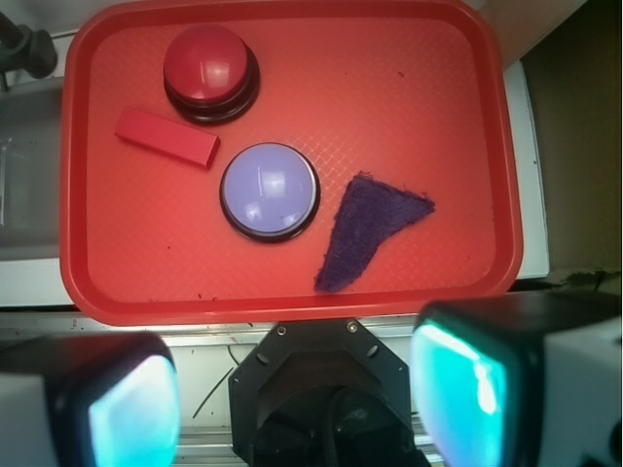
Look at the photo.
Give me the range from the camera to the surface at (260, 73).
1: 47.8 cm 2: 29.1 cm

2

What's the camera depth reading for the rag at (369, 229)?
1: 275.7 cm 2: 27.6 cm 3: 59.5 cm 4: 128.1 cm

2

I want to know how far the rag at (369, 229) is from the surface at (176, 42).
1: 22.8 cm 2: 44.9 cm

1

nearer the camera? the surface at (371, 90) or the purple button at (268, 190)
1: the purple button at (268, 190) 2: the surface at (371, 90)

1

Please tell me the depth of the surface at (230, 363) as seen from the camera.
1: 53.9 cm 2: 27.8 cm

2

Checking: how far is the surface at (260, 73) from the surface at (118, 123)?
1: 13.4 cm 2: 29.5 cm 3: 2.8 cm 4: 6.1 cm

1

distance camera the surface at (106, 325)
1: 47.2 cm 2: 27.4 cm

2

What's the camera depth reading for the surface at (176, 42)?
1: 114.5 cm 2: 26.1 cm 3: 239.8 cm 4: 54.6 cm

2

